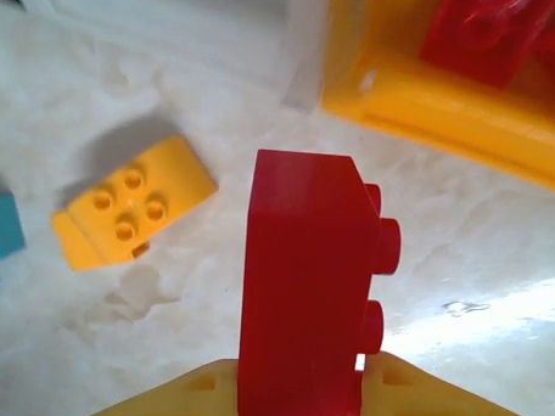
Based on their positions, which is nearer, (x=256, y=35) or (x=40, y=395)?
(x=256, y=35)

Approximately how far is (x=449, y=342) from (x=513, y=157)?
0.10 m

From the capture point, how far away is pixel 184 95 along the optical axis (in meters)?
0.21

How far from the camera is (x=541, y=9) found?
5.57 inches

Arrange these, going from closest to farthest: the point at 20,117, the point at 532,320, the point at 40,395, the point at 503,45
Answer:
the point at 503,45 < the point at 532,320 < the point at 20,117 < the point at 40,395

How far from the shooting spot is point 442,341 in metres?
0.22

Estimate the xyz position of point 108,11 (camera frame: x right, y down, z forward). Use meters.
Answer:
(-0.059, -0.069, 0.168)

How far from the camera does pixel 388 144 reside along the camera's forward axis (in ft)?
0.65

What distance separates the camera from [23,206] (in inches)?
10.16

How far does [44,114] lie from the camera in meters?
0.24

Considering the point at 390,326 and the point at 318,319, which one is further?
the point at 390,326

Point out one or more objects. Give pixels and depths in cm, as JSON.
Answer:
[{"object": "bench", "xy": [506, 369], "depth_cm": 21.2}, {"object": "yellow bin", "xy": [482, 125], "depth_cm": 14.4}]

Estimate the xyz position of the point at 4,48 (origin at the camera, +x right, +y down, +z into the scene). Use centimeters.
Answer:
(-13.3, -7.8, 23.2)

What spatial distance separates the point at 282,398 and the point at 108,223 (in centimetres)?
15.0

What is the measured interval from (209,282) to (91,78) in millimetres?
113

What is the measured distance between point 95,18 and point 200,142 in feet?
0.22

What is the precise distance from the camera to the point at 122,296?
0.847 ft

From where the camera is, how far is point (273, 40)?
0.501 ft
